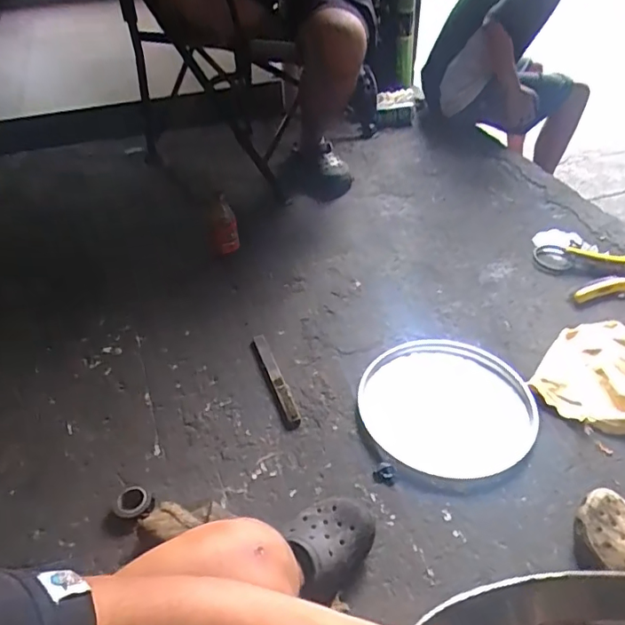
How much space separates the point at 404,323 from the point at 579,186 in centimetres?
143.0

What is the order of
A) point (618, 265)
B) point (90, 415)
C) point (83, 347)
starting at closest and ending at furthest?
point (90, 415)
point (83, 347)
point (618, 265)

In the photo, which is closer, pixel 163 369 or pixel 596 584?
pixel 596 584

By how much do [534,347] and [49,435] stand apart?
0.937 m

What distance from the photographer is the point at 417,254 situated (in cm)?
128.0

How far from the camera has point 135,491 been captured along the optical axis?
836 millimetres

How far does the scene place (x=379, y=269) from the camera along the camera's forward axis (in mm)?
1279

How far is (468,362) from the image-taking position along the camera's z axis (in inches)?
40.12

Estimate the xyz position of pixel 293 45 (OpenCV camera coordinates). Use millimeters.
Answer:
(-45, -627, 1256)

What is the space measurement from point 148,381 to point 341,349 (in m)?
0.388

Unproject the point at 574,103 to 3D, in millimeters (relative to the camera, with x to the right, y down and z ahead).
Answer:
(867, -691, 1766)

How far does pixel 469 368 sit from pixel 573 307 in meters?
0.328

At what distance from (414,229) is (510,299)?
1.077 ft

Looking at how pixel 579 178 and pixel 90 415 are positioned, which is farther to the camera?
pixel 579 178

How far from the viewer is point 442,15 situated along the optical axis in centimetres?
217.9

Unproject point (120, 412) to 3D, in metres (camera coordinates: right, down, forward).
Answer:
(-0.352, 0.183, 0.979)

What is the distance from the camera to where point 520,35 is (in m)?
1.536

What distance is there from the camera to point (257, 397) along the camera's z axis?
39.05 inches

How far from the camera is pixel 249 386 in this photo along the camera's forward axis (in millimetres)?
1008

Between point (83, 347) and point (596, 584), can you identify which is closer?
point (596, 584)

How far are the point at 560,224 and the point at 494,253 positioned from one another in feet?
0.735

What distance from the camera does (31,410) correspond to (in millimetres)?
996

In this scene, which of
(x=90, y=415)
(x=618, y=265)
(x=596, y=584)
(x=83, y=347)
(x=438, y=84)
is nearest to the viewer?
(x=596, y=584)
